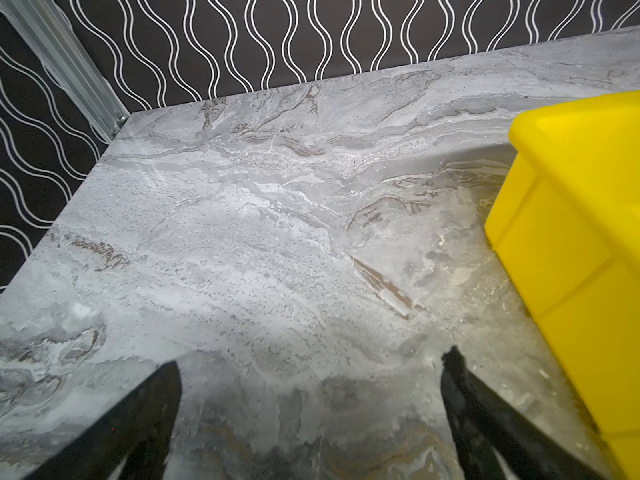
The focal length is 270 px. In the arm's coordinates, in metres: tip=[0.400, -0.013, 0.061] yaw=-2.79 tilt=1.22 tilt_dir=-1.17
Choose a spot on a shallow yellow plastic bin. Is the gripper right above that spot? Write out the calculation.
Shallow yellow plastic bin: at (594, 222)
Spot straight below the gripper: (330, 416)
Gap right in the image ≈ 0.106 m
Gap up in the image ≈ 0.039 m
Image right, in the arm's axes = (cos(yaw), sin(yaw)) = (cos(-2.79), sin(-2.79)) = (-0.939, -0.344)
Image up, in the arm's axes = (-sin(yaw), cos(yaw)) = (0.344, -0.939)
Move = gap right × image right + gap up × image up = 0.106 × (-0.939, -0.344) + 0.039 × (0.344, -0.939) = (-0.086, -0.073) m
Target = tip + move = (0.400, -0.013) + (-0.086, -0.073) = (0.314, -0.086) m
Distance to move = √((-0.086)² + (-0.073)²) = 0.113 m
Lined up (within 0.02 m)? 0.113 ≥ 0.02, so no
